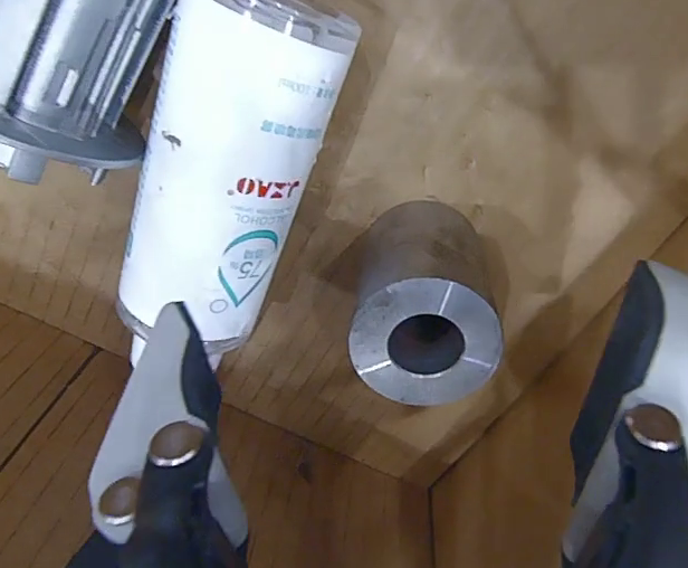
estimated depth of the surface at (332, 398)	8.2 in.
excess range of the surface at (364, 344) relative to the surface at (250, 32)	1.0 in.
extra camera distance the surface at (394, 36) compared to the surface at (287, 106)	0.9 in.
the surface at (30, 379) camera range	7.4 in.
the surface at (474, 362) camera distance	5.2 in.
